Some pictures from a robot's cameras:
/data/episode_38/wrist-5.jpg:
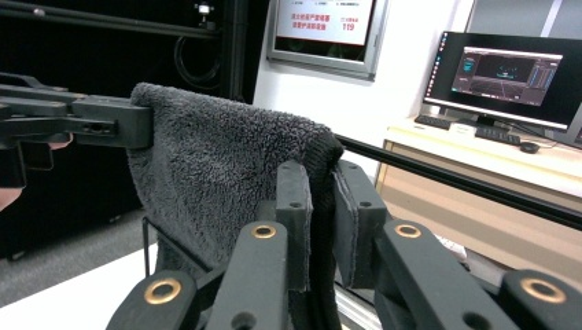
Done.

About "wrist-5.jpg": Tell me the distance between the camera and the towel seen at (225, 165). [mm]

148 millimetres

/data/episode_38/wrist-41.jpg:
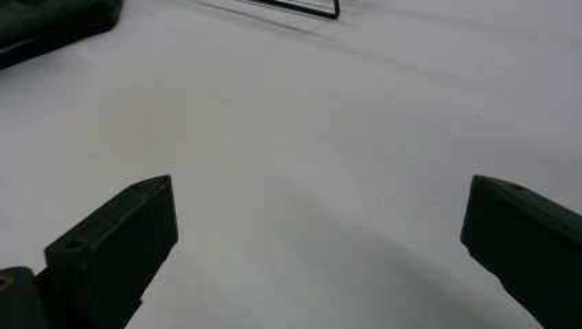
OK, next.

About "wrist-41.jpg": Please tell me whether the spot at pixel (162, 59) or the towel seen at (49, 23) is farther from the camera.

the towel seen at (49, 23)

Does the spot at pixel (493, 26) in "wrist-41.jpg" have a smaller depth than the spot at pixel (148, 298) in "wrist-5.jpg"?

no

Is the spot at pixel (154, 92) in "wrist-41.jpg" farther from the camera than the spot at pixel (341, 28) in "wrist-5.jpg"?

no

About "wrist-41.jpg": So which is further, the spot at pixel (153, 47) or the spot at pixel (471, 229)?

the spot at pixel (153, 47)

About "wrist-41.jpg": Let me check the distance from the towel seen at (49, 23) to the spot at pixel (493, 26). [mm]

438 millimetres

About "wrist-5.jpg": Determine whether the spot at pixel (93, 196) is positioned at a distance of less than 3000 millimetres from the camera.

yes

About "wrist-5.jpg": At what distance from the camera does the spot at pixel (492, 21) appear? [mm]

1509 millimetres

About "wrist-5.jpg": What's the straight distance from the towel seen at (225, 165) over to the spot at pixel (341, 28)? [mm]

1342 millimetres

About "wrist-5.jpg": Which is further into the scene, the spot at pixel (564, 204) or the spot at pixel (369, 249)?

the spot at pixel (564, 204)

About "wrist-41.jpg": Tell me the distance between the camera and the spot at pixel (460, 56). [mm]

200 millimetres

